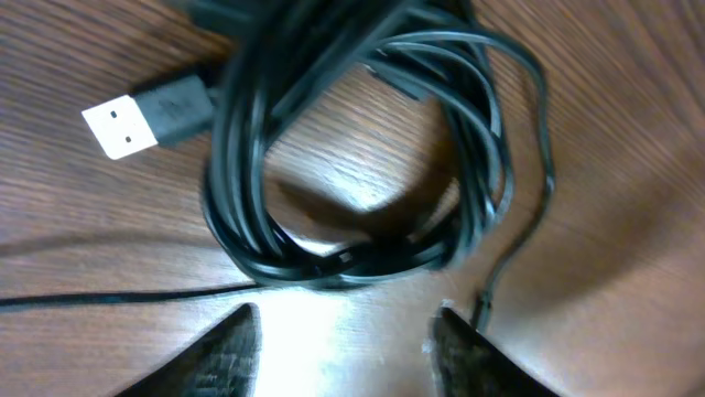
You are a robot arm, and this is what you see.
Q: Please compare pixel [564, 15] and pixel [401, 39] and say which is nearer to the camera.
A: pixel [401, 39]
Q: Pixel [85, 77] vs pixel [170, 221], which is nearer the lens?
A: pixel [85, 77]
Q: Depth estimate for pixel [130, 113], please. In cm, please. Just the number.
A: 8.6
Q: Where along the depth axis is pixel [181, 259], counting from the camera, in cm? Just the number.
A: 11.4
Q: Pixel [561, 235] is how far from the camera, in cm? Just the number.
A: 18.0
